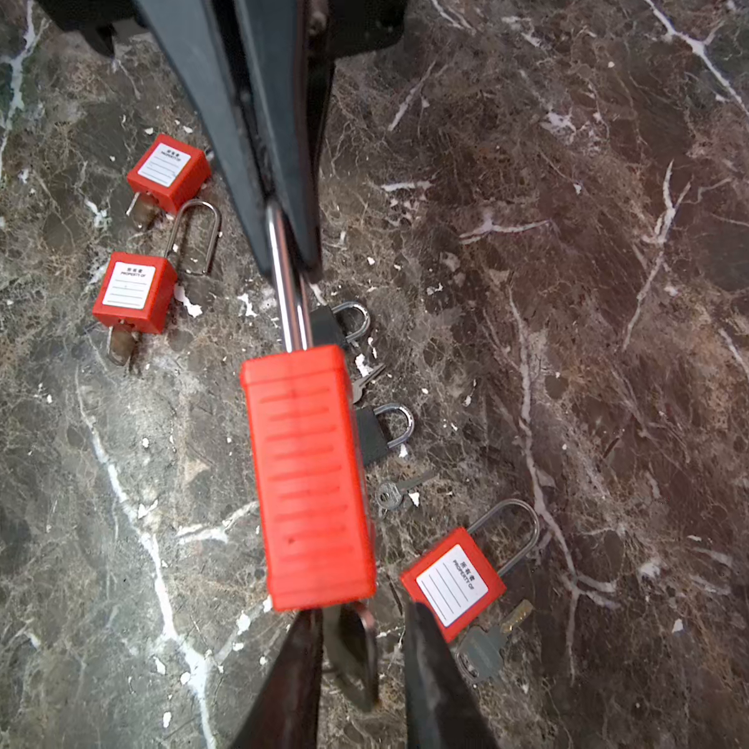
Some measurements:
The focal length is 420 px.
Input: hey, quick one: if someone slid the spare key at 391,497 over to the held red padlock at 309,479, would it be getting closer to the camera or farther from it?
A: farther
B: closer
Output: B: closer
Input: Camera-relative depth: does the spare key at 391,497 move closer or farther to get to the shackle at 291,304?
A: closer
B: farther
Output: A: closer
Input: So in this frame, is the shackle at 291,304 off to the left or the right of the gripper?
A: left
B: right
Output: A: left
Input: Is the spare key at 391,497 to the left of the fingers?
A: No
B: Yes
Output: A: No
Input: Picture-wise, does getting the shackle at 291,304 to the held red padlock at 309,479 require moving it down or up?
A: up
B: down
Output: B: down
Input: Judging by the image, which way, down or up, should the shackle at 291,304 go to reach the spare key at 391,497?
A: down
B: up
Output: A: down
